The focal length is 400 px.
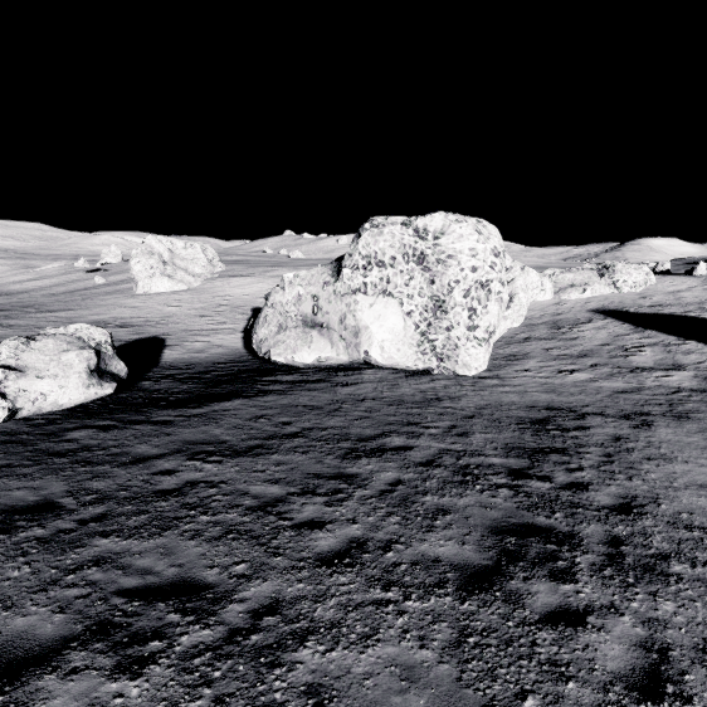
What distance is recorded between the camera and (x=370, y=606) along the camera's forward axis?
5251 millimetres

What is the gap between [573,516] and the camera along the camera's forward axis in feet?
24.4

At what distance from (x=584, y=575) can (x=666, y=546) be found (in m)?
1.94

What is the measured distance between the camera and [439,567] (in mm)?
6018

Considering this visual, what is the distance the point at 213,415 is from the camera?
1367cm

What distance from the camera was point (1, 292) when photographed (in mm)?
77859

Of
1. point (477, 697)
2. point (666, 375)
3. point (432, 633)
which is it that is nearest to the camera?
point (477, 697)

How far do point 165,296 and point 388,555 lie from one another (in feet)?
175

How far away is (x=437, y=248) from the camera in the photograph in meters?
17.3

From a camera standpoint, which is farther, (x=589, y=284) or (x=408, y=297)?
(x=589, y=284)

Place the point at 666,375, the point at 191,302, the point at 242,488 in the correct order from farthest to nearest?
the point at 191,302 > the point at 666,375 > the point at 242,488

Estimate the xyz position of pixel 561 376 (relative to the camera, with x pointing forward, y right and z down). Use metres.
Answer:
(17.97, 9.44, 1.07)

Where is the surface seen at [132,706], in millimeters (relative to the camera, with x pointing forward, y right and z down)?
(3946, -2222, 3557)

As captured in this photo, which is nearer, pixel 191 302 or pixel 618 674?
pixel 618 674

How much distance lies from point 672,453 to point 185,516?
468 inches

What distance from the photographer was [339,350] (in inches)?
761

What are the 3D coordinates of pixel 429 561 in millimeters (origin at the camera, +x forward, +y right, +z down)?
(6160, 1201, 3283)

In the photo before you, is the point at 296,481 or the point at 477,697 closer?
the point at 477,697

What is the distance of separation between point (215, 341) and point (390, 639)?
33.0 meters

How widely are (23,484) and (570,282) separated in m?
39.9

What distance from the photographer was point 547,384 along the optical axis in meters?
17.0

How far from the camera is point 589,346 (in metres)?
23.1

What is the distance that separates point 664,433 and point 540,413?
3465mm
